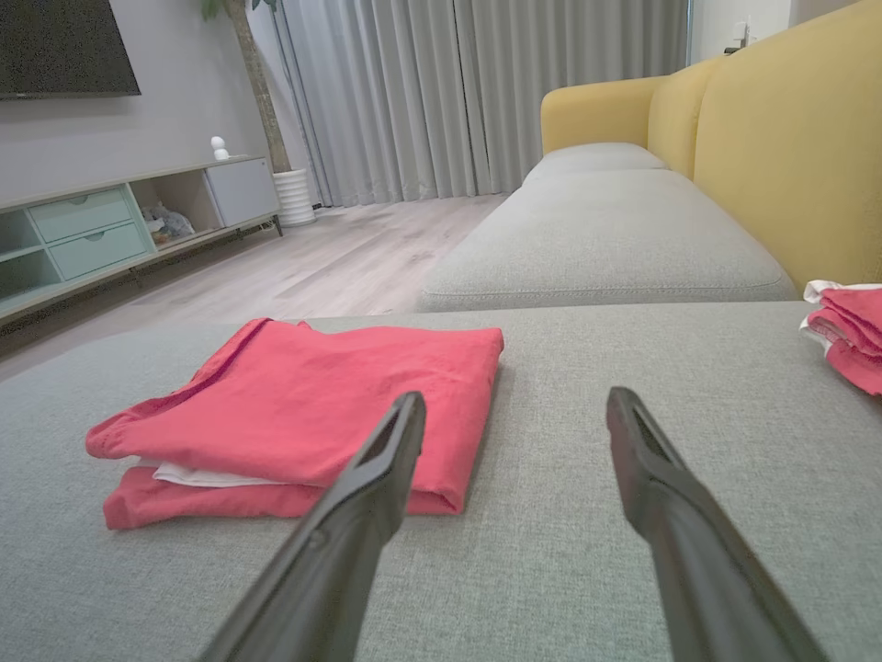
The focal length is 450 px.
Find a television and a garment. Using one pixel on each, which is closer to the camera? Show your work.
Television: at (41, 44), depth ≈ 174.5 cm
Garment: at (274, 415), depth ≈ 25.9 cm
Comparison: 25.9 < 174.5
Closer: garment
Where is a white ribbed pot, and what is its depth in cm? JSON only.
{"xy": [290, 182], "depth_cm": 304.7}
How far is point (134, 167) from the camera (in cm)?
228.2
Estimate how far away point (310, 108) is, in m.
3.533
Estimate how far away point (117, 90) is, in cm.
208.9
